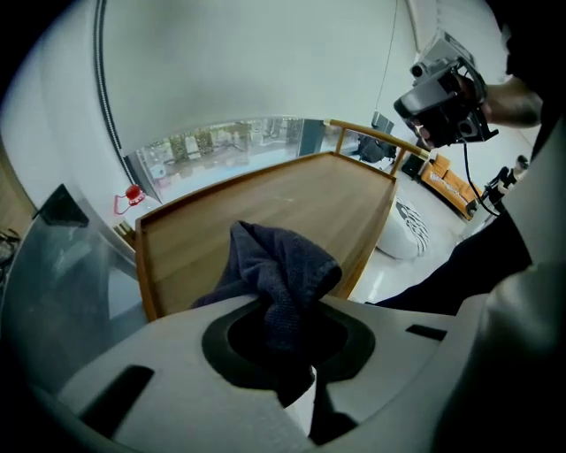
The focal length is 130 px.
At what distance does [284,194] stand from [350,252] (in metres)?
0.170

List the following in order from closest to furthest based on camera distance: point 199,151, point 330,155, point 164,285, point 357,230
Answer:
point 164,285, point 357,230, point 330,155, point 199,151

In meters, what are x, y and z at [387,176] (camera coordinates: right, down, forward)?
(0.372, -0.169, 0.390)

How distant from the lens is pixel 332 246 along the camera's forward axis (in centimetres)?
18.9

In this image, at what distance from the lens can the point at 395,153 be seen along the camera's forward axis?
163.2cm

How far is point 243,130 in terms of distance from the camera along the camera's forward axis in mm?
625

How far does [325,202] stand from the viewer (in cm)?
26.6

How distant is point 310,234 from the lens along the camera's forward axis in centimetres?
20.4

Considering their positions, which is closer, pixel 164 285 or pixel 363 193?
pixel 164 285

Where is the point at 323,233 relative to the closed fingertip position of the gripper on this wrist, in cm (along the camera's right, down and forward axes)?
(5.6, -3.8, 9.8)

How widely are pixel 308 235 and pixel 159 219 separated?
0.262m

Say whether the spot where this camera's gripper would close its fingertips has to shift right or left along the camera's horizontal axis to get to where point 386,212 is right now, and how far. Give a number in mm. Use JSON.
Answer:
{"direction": "right", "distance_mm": 199}

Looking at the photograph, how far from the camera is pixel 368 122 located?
94.4cm

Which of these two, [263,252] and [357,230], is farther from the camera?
[357,230]

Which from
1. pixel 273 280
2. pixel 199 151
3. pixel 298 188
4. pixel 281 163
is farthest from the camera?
pixel 199 151

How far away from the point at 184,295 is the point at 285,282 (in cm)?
12.7

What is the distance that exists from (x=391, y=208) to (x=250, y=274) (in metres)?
0.299

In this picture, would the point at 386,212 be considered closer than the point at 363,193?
Yes

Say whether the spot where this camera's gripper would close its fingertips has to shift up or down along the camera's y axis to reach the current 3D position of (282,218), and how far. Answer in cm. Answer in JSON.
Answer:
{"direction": "up", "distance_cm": 6.3}

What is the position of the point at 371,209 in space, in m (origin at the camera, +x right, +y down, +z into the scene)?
(0.191, -0.031, 0.257)

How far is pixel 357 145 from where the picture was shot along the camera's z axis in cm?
134.7

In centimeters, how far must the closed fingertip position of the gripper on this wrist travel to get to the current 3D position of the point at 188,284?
12.5

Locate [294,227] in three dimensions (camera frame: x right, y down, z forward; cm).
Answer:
(1.7, 0.6, 21.1)

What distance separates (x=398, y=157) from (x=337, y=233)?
0.409m

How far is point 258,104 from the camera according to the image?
1.195ft

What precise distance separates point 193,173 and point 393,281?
1581 mm

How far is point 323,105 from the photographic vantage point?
0.532 m
